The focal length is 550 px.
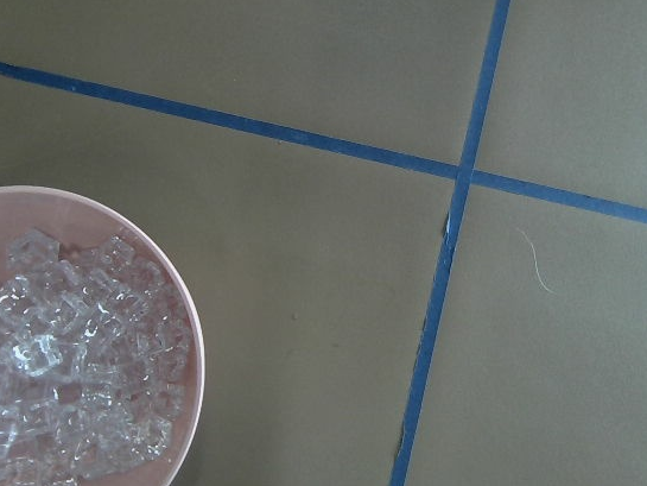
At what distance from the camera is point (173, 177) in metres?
0.395

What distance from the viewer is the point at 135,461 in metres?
0.345

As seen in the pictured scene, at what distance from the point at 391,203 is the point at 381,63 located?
103 millimetres

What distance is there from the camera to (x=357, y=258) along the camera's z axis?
1.290 ft

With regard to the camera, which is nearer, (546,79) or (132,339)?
(132,339)

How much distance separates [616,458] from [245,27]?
1.334ft

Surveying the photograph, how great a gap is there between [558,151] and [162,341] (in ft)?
1.004

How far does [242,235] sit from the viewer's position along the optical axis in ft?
1.290

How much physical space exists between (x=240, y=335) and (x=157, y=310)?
0.065 metres

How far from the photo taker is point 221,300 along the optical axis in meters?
0.391

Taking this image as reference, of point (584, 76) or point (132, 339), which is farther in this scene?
point (584, 76)

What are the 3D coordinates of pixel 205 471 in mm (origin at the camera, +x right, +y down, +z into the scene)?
(-82, 159, 386)

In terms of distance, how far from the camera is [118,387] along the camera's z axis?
34.7cm

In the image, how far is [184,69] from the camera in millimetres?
398

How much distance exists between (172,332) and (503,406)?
0.769ft

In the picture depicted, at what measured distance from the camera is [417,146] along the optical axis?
1.302ft

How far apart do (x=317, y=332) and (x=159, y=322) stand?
4.28 inches

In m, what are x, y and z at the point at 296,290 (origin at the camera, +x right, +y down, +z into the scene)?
(-0.020, 0.034, 0.392)

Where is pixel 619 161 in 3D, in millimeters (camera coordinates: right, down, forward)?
(214, -59, 397)

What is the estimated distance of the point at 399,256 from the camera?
394 mm
